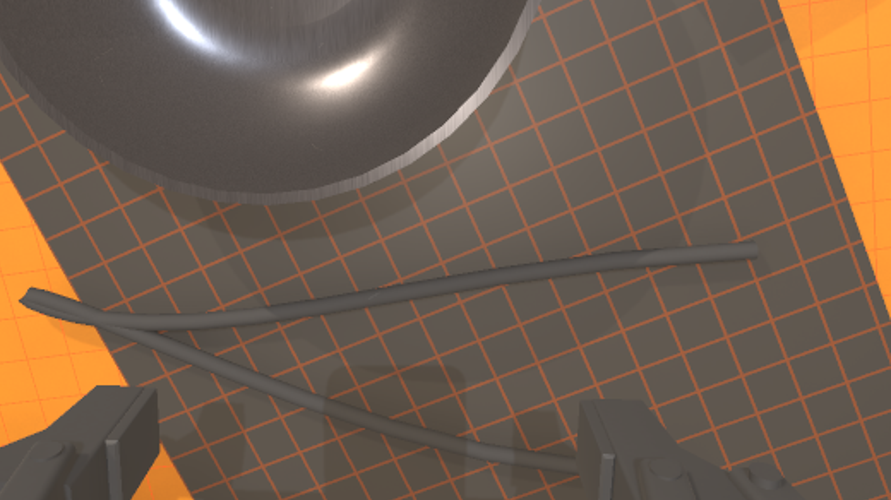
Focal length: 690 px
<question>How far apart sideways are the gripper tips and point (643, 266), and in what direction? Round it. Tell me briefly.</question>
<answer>8 cm to the right, roughly.</answer>
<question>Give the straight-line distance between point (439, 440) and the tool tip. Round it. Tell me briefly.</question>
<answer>10 cm away.</answer>
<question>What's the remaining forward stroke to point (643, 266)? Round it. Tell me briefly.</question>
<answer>Approx. 8 cm.</answer>
